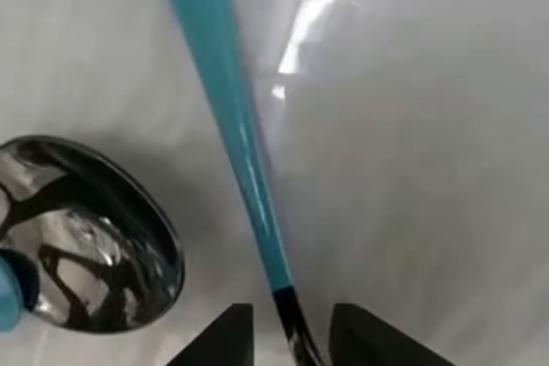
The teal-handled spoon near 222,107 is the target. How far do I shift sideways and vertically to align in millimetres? Left: 16 mm, then up: 44 mm.
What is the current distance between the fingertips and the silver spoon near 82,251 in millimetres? ~46 mm.
